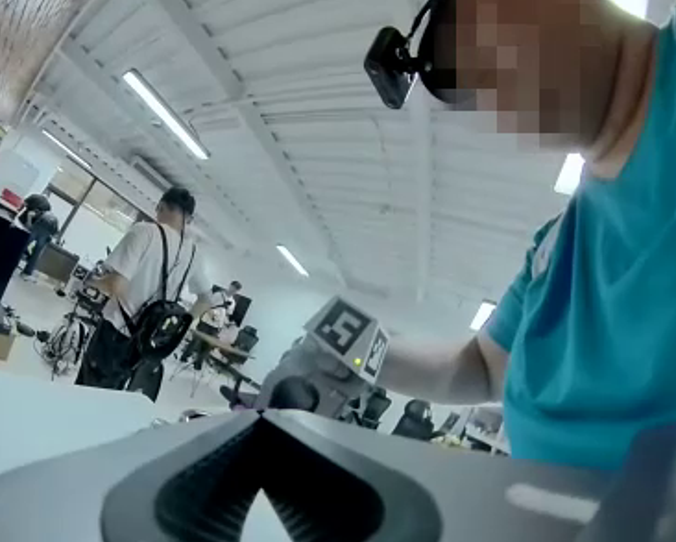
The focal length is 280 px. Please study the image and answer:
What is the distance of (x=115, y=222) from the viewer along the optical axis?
11.693 feet

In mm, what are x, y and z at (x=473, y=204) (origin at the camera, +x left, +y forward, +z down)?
(-1313, 2690, -621)

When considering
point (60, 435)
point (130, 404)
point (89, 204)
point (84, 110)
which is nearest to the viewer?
point (60, 435)

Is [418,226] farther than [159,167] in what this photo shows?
No

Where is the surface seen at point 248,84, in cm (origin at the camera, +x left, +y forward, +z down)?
(69.0, 211.1, -165.9)

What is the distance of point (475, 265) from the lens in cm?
361.1

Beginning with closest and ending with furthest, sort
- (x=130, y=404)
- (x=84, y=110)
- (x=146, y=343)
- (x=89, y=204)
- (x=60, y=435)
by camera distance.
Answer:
(x=60, y=435) → (x=130, y=404) → (x=146, y=343) → (x=84, y=110) → (x=89, y=204)

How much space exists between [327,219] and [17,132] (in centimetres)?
551.0

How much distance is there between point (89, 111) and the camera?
8.872 ft

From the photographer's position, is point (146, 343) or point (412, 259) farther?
point (412, 259)

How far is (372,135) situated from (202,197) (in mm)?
2919

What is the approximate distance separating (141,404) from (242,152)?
3.043 m

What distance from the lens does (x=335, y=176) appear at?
301.3 cm

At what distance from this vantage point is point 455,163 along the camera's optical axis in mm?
2329

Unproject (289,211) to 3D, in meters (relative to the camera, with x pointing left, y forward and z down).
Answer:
(0.677, 3.949, -0.857)

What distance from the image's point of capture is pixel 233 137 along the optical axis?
9.100 feet

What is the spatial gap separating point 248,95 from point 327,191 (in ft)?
4.673

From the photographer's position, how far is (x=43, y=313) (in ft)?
6.676

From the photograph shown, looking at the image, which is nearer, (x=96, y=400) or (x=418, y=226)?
(x=96, y=400)

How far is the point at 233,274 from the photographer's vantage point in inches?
170.25

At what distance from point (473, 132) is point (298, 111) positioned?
143.4cm

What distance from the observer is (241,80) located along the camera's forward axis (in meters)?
2.084

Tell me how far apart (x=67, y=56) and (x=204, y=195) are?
2.701 m
